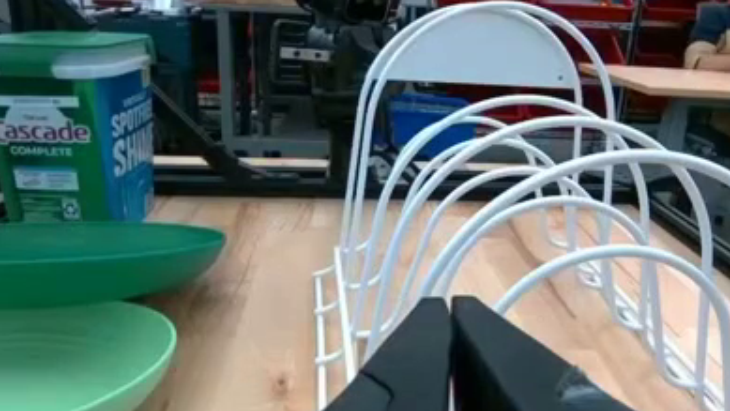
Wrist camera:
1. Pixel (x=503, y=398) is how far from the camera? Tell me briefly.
3 inches from the camera.
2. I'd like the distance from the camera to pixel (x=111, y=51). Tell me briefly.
Roughly 22 inches from the viewpoint.
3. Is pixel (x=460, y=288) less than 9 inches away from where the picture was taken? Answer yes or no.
no
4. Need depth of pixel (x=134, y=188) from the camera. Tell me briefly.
Looks like 25 inches.
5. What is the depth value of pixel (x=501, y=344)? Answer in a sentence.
It's 3 inches away.
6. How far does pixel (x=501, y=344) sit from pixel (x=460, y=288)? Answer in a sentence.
I get 18 inches.
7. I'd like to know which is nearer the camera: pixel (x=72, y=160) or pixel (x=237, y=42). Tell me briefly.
Should be pixel (x=72, y=160).
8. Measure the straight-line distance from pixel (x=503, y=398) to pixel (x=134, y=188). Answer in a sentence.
I'd say 25 inches.
